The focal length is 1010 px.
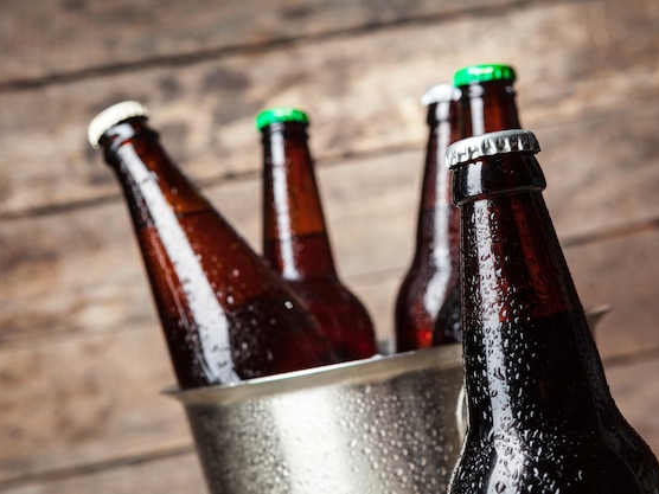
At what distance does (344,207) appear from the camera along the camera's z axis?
1166 mm

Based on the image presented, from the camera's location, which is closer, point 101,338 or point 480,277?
point 480,277

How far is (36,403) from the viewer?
1152 millimetres

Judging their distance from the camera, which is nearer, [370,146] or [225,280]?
[225,280]

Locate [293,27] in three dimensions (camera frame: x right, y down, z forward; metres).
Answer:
(-0.04, -0.25, 1.17)

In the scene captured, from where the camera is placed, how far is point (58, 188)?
3.77ft

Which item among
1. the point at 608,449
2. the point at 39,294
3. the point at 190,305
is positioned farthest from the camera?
the point at 39,294

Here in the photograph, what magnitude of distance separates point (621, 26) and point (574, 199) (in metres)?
0.21

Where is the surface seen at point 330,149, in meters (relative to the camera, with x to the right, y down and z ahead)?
(0.00, -0.11, 1.17)

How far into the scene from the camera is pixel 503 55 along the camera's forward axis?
117 centimetres

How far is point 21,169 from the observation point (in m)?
1.15

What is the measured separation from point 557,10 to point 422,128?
211 millimetres

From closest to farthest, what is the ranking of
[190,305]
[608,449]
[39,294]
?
[608,449]
[190,305]
[39,294]

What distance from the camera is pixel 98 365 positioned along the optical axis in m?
1.15

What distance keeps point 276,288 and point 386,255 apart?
0.49 m

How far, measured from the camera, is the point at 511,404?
17.5 inches

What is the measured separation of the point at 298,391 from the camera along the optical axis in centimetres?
56

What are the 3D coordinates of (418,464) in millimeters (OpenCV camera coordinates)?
(51, 125, 578)

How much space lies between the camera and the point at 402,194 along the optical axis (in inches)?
46.1

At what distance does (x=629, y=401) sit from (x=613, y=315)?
4.2 inches

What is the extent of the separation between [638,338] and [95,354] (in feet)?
2.08

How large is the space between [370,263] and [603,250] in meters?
0.27
